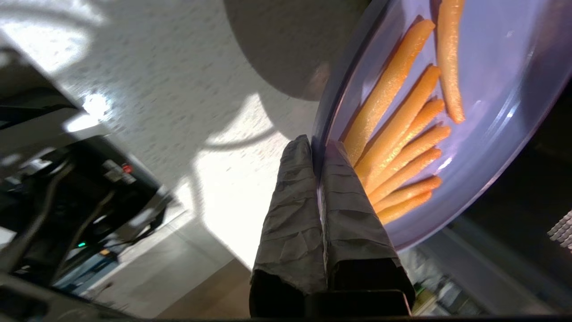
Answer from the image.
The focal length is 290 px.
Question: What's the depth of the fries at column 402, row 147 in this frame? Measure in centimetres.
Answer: 18.0 centimetres.

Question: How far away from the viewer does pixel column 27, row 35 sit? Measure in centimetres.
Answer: 12.2 centimetres.

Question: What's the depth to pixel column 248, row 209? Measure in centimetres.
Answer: 27.9 centimetres.

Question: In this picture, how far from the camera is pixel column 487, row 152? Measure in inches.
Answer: 8.6 inches.

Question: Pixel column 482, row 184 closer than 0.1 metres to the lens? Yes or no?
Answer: No.

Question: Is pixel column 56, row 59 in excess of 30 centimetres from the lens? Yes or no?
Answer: No.

